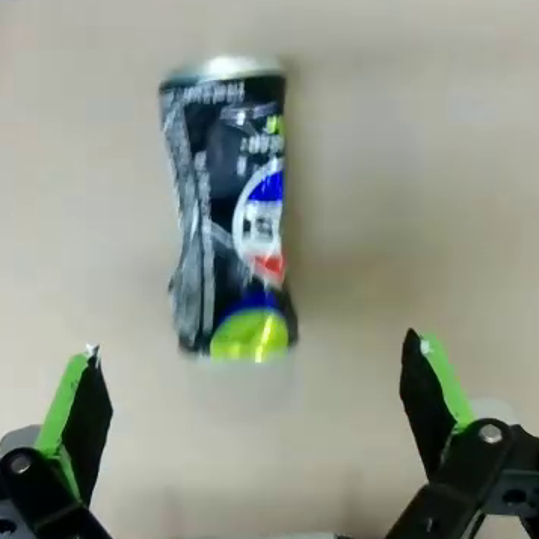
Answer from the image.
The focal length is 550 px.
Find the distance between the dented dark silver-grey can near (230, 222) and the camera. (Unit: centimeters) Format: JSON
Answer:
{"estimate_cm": 20.1}
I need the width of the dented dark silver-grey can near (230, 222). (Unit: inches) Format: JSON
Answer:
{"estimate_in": 1.5}
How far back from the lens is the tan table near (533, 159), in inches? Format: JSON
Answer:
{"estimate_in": 8.5}
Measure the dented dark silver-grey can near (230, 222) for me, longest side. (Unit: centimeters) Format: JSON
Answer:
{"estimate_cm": 11.1}
